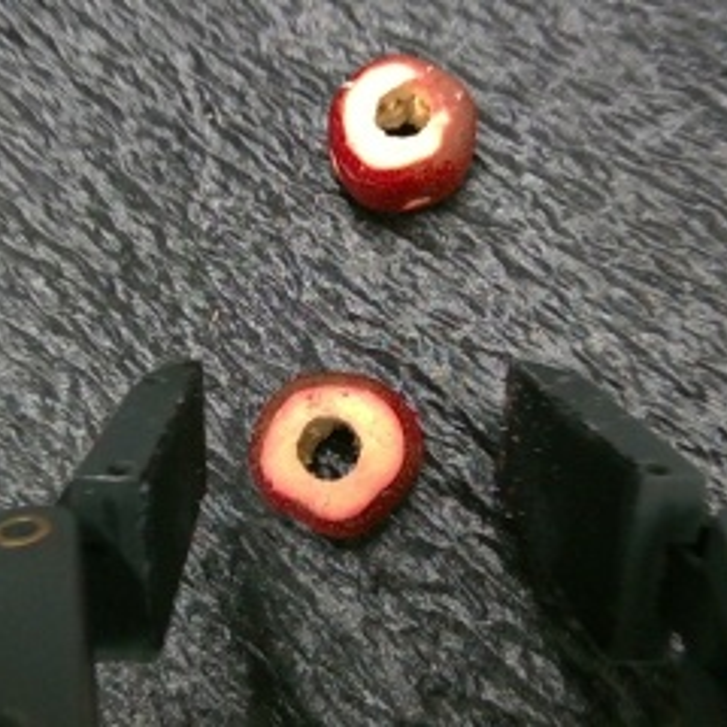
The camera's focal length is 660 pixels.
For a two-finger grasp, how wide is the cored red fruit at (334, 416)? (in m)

0.028 meters

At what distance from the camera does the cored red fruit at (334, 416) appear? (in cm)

11.4 centimeters

